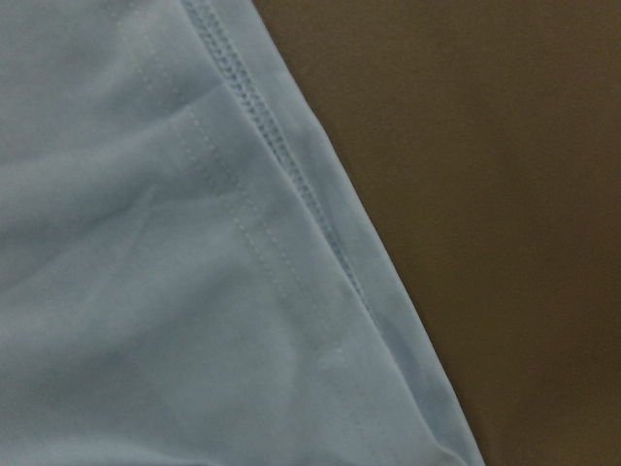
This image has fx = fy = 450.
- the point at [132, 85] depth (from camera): 13.3 cm
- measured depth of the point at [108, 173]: 13.3 cm
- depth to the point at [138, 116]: 13.3 cm
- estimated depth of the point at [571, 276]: 14.3 cm
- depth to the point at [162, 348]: 13.5 cm
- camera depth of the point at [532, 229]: 14.2 cm
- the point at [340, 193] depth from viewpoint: 13.7 cm
